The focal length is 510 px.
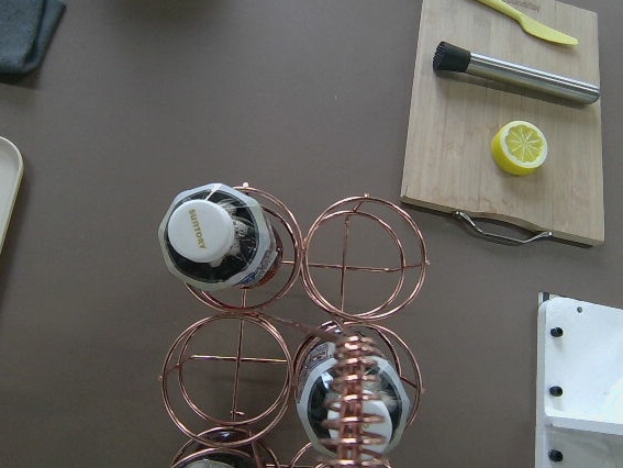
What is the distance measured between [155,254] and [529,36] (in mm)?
541

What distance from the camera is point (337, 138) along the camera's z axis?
0.574 m

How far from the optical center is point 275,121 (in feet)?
1.860

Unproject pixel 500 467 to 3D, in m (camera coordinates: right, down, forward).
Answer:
(0.185, 0.228, 0.500)

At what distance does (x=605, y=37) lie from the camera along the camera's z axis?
696 millimetres

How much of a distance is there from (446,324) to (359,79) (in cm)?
29.7

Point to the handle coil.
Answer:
[348, 427]

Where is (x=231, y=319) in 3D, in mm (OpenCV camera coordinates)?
(-78, 82, 495)

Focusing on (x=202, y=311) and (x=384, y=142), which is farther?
(x=384, y=142)

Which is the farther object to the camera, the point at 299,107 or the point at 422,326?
the point at 299,107

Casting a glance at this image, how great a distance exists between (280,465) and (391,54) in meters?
0.474

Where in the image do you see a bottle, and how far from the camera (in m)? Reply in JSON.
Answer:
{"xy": [215, 236], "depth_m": 0.289}

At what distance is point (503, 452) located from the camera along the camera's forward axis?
0.505 meters

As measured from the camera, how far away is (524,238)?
0.580 metres

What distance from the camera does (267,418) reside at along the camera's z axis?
47.3 cm

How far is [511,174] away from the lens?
23.19 inches

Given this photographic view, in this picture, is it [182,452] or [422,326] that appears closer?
[182,452]

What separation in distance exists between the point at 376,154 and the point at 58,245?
0.343m

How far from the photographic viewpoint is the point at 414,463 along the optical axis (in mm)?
486
